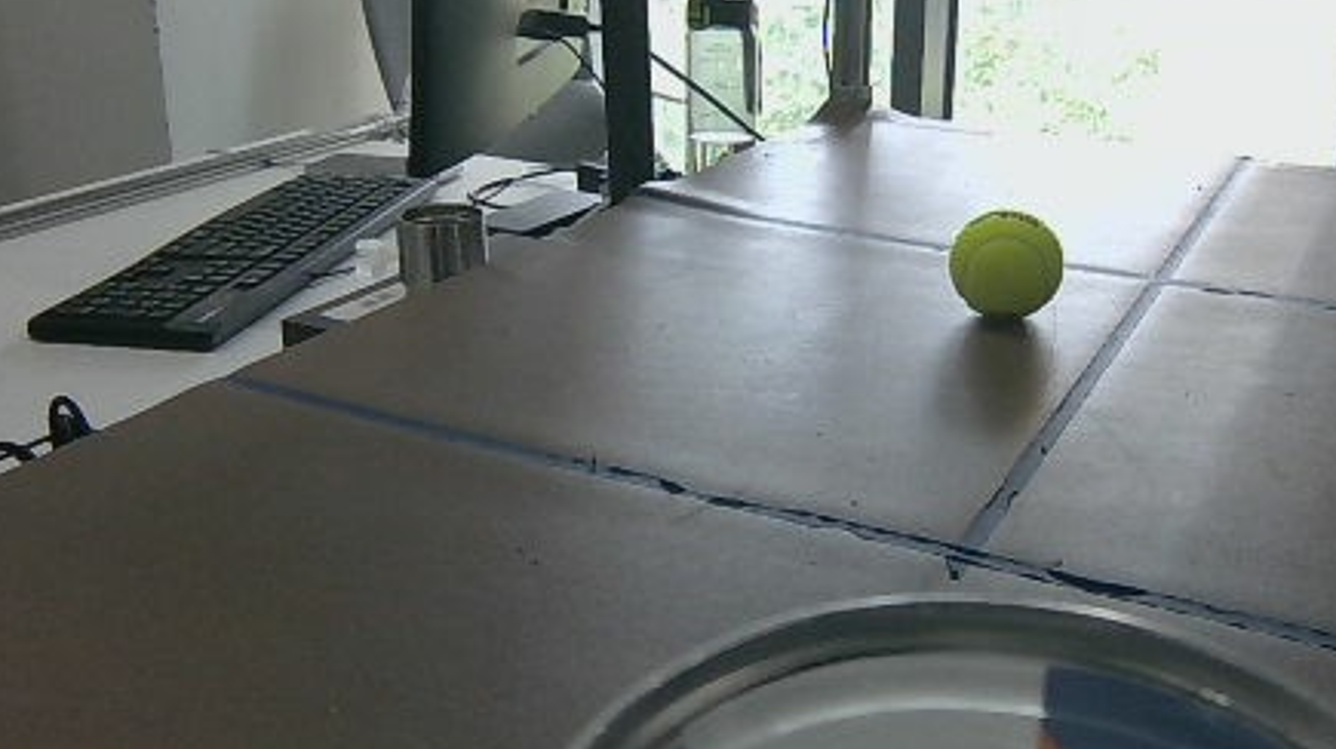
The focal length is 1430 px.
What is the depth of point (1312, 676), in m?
0.506
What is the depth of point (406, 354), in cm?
77.1
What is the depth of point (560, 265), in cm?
92.5
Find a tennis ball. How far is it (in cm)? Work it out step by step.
Location: (1005, 262)
Endpoints: (950, 263), (1061, 263)
Apparent size = 1061 - 950 = 111 px
True size ≈ 6.4 cm
Depth = focal length · true size / apparent size = 1430 · 6.4 / 111 = 82.5 cm
